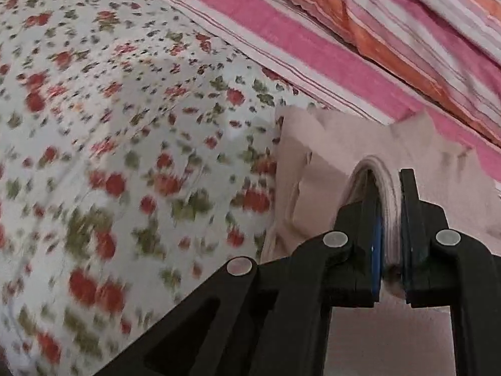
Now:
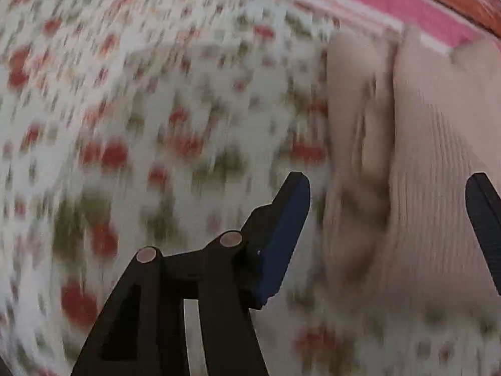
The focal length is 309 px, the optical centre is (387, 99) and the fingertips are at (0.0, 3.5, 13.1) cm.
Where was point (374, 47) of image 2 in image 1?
[322, 118]
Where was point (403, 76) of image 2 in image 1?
[338, 145]
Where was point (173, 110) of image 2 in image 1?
[160, 155]
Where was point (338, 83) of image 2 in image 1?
[286, 149]
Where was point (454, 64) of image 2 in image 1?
[392, 135]
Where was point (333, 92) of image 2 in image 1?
[282, 153]
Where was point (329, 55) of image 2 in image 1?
[284, 121]
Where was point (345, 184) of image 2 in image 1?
[279, 230]
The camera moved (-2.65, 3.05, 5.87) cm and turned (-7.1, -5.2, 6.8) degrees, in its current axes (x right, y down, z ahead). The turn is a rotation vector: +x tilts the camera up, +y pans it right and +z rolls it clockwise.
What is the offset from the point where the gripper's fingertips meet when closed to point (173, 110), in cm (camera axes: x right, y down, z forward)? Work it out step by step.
Same point in image 1: (160, 155)
Lens distortion: too large to triangulate
Estimated depth ≈ 14.4 cm
Right of the camera ≈ -12.1 cm
Down from the camera ≈ 0.6 cm
Offset = (right, down, depth) − fingertips = (-12.1, 0.6, 14.4) − (0.0, 3.5, 13.1) = (-12.1, -2.9, 1.3) cm
Between the fingers? no
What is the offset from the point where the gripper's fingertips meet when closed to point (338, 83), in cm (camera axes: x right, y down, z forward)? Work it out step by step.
Same point in image 1: (286, 149)
Lens distortion: too large to triangulate
Estimated depth ≈ 20.3 cm
Right of the camera = (x − centre x) × depth / focal length = (338 − 387) × 20.3 / 309 = -3.2 cm
Down from the camera = (y − centre y) × depth / focal length = (83 − 99) × 20.3 / 309 = -1.1 cm
Offset = (right, down, depth) − fingertips = (-3.2, -1.1, 20.3) − (0.0, 3.5, 13.1) = (-3.2, -4.6, 7.2) cm
Between the fingers? no
